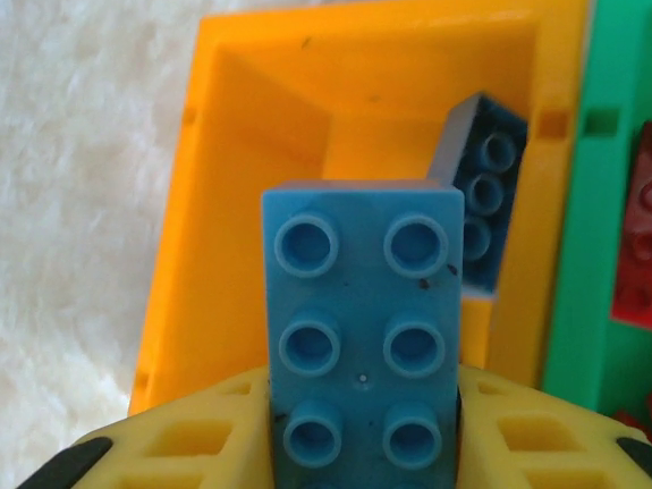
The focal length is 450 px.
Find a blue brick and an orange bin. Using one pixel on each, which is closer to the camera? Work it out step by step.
Blue brick: pixel (363, 329), depth ≈ 7.2 cm
Orange bin: pixel (227, 171), depth ≈ 15.8 cm
Comparison: 7.2 < 15.8
Answer: blue brick
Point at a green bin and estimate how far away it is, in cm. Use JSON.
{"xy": [578, 285], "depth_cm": 9.2}
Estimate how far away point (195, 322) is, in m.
0.153
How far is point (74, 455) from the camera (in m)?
0.059
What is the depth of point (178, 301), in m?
0.146
